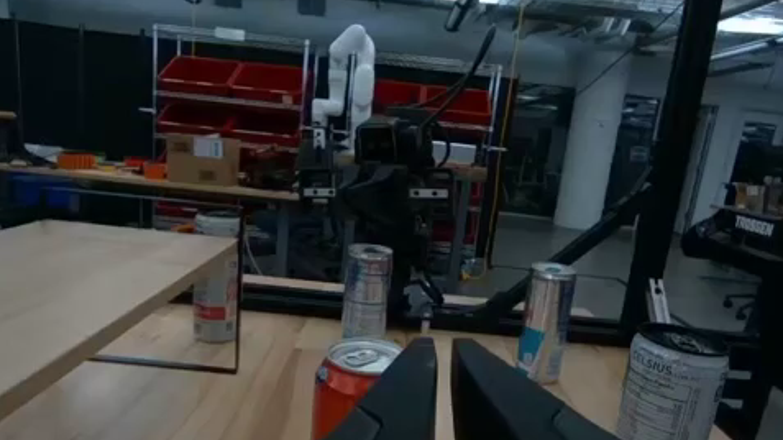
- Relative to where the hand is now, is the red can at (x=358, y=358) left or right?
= left
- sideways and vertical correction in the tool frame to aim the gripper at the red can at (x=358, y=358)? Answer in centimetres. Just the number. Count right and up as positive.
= (-3.6, -11.4)
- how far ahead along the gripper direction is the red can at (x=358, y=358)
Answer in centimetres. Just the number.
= 20.8
